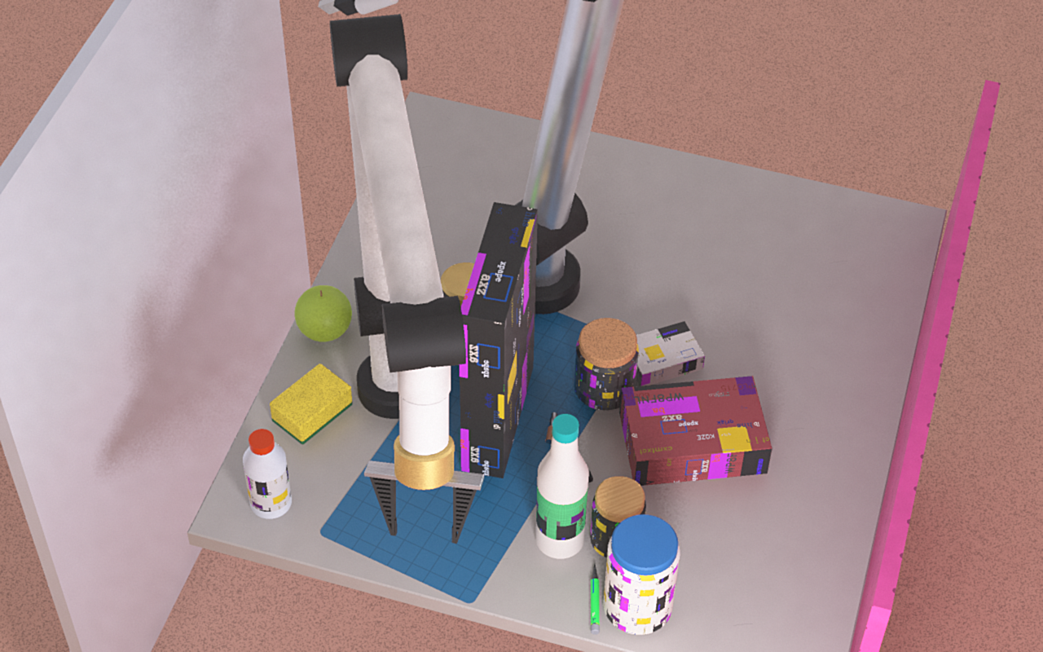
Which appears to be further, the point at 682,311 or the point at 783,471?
the point at 682,311

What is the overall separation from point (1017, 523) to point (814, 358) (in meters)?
0.771

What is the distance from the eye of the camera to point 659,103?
3.729 metres

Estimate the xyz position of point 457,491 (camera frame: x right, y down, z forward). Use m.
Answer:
(-0.071, 0.182, 2.080)

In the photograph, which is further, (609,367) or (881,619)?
(609,367)

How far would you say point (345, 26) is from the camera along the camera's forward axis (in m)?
2.094

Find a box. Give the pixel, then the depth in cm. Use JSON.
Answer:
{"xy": [694, 430], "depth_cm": 236.1}

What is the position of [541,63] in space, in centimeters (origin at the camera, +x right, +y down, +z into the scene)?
(4.0, -53.0, 380.0)

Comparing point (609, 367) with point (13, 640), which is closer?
point (609, 367)

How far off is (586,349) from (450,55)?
1.559m

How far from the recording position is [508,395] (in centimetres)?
229.1

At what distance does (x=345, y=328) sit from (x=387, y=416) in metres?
0.145

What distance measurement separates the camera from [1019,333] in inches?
132.07

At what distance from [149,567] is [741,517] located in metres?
0.965

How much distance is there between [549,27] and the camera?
3.871m

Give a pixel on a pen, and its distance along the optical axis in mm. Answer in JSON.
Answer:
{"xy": [595, 603], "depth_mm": 2248}

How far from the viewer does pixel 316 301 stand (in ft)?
8.111

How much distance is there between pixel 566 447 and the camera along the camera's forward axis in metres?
2.153

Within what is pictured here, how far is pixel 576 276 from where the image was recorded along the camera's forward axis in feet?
8.369
